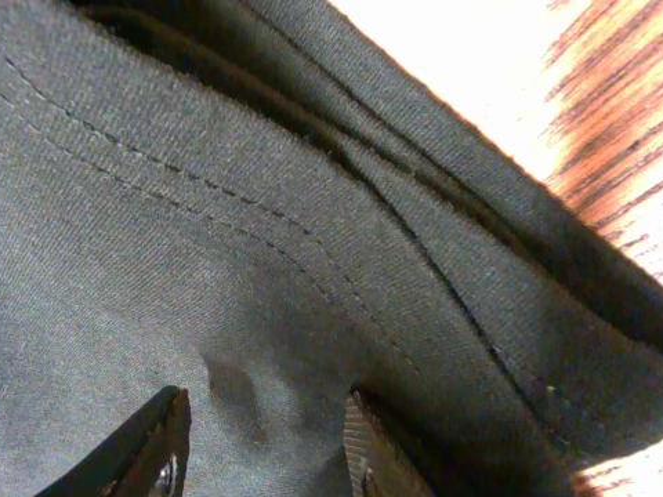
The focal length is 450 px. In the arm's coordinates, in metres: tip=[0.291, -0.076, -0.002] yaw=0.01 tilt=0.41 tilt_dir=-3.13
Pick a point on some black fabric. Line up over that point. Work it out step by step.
Black fabric: at (199, 211)
Where the gripper would land: (276, 396)
Error right in the picture: about -0.012 m
Error up in the picture: about 0.044 m
Picture right, in the arm's axes = (cos(yaw), sin(yaw)) = (cos(0.01), sin(0.01)) = (1.000, 0.010)
Picture up, in the arm's axes = (-sin(yaw), cos(yaw)) = (-0.010, 1.000)
Move = error right * picture right + error up * picture up = -0.012 * (1.000, 0.010) + 0.044 * (-0.010, 1.000) = (-0.012, 0.044) m
Goal = tip + move = (0.291, -0.076) + (-0.012, 0.044) = (0.279, -0.032) m
Length of the move = sqrt((-0.012)^2 + 0.044^2) = 0.046 m
Lined up already (within 0.02 m)? 0.046 >= 0.02, so no
